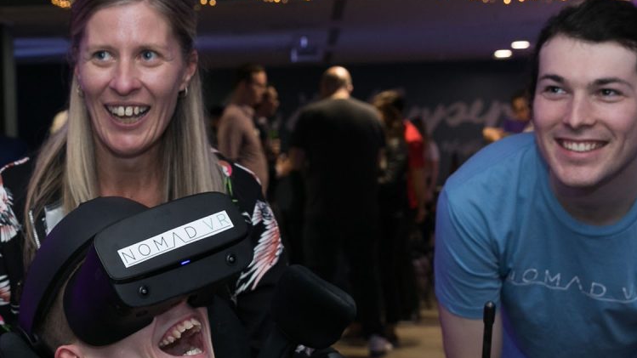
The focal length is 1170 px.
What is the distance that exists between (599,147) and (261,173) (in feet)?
14.7

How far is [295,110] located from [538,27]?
4.95 metres

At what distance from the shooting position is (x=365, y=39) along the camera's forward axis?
1342cm

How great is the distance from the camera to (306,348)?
1.41 m

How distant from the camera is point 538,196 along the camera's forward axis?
1.85m

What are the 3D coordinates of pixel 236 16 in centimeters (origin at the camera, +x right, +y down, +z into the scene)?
(-75, -148, 1081)

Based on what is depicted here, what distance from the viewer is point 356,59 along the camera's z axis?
1579 centimetres

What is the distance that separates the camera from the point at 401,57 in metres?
15.7

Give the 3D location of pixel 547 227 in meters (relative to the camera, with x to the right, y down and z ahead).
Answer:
(0.36, 0.08, 1.84)

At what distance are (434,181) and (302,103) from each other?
283 inches

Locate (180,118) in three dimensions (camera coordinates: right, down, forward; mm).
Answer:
(-195, -86, 1679)

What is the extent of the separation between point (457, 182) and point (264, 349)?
66 cm

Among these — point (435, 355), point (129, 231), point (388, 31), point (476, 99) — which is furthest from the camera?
point (476, 99)

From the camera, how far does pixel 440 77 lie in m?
16.3

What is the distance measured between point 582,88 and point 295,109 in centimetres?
1444

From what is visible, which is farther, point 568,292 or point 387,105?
point 387,105

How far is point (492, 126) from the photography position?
1602 cm

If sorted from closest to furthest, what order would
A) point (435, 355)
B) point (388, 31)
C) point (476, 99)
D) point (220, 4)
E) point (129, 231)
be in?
1. point (129, 231)
2. point (435, 355)
3. point (220, 4)
4. point (388, 31)
5. point (476, 99)

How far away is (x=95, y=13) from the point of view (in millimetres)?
1581

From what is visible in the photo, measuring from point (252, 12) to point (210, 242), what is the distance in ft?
31.5

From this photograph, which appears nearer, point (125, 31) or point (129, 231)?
point (129, 231)

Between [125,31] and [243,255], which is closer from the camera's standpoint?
[243,255]

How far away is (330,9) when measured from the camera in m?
10.7
